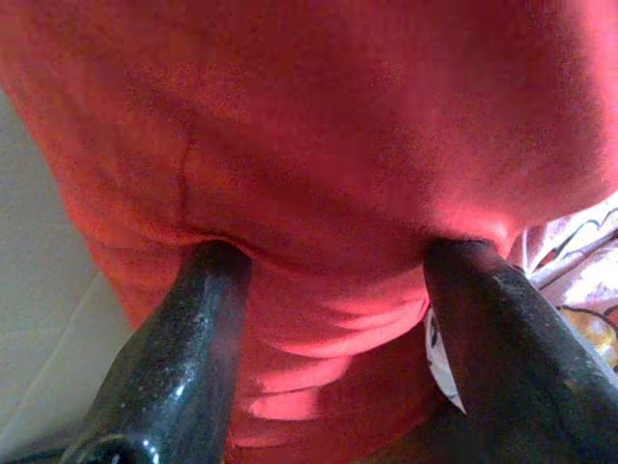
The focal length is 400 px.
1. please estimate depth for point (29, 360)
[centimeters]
32.3
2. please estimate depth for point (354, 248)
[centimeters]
9.4
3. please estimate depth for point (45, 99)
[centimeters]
8.3
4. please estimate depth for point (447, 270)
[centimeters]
8.2
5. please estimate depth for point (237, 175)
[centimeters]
8.0
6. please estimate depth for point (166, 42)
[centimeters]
6.3
